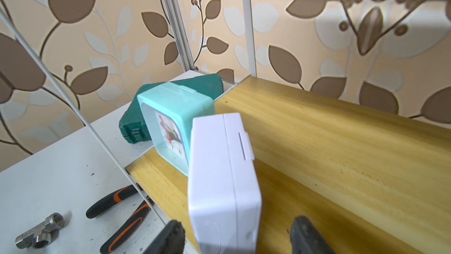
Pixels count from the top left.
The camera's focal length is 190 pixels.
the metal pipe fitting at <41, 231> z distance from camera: 295 millimetres
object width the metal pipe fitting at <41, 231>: 37 millimetres
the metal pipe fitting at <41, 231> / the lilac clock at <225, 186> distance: 392 millimetres
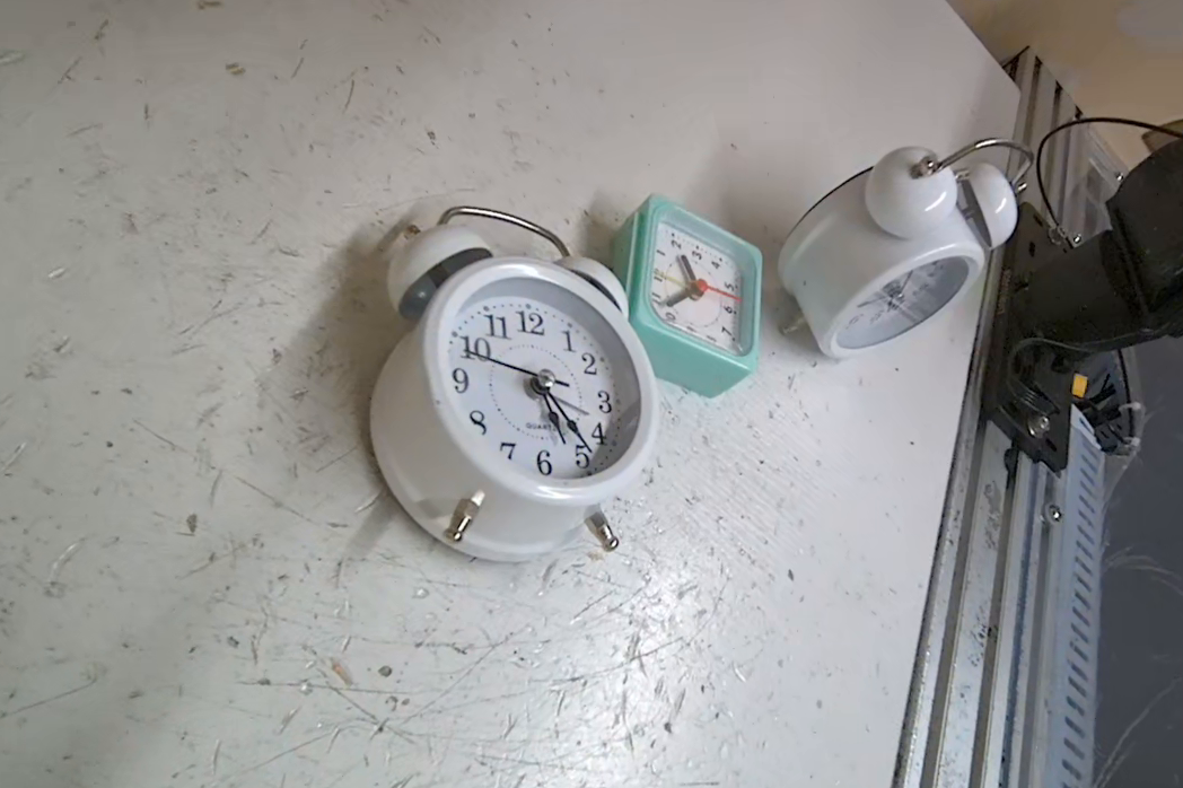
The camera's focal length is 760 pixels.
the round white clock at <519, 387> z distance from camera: 236 millimetres
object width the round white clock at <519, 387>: 88 millimetres
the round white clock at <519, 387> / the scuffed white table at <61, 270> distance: 128 millimetres
